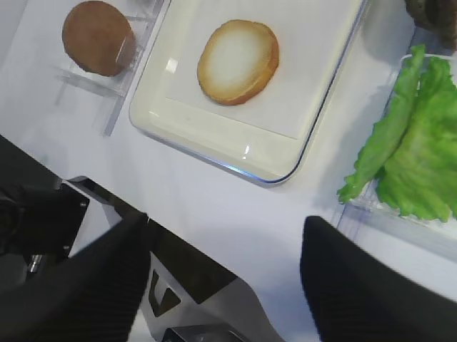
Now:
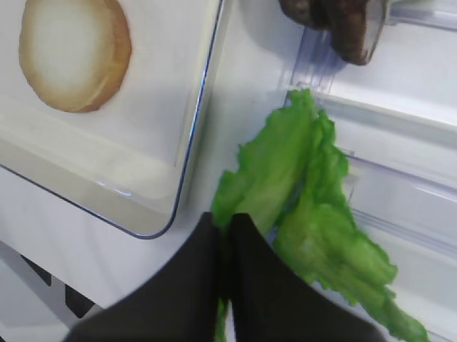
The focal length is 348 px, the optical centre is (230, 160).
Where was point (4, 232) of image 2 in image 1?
[140, 199]
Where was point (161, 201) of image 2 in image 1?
[280, 167]
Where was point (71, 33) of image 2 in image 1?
[240, 51]
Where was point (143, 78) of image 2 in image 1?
[283, 81]
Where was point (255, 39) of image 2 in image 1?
[371, 54]
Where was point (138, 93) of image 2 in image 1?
[277, 91]
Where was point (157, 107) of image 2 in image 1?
[290, 99]
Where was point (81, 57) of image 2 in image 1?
[244, 65]
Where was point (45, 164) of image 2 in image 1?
[191, 144]
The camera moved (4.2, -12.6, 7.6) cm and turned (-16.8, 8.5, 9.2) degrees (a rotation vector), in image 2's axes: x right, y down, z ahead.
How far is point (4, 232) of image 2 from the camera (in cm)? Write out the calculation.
Match in image 1: (140, 199)
Lens distortion: small
Corrected for the turn = (140, 199) rotated by (16.8, -8.5, -9.2) degrees = (81, 115)
Disparity in y = 115 - 232 = -117 px
Pixels from centre = 115 - 160 = -45 px
Depth = (focal length × move down - pixels from centre × move ahead) / disparity = (348 × (-12.6) - (-45) × 7.6) / (-117) = (-4384.8 - (-342)) / (-117) = -4042.8 / (-117) = 34.6 cm
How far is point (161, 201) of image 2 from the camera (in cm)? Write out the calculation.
Match in image 1: (280, 167)
Lens distortion: small
Corrected for the turn = (280, 167) rotated by (16.8, -8.5, -9.2) degrees = (221, 59)
Disparity in y = 59 - 201 = -142 px
Pixels from centre = 59 - 160 = -101 px
Depth = (focal length × move down - pixels from centre × move ahead) / disparity = (348 × (-12.6) - (-101) × 7.6) / (-142) = (-4384.8 - (-767.6)) / (-142) = -3617.2 / (-142) = 25.5 cm
